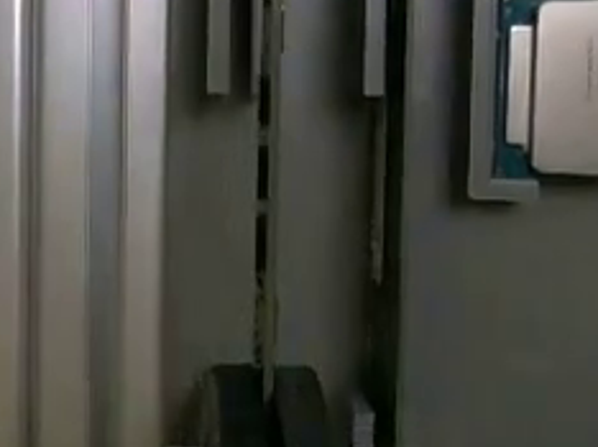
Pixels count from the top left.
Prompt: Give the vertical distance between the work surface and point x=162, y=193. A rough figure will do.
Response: 0 in

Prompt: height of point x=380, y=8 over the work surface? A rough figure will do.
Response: 1 in

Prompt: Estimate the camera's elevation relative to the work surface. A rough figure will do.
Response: 10 in

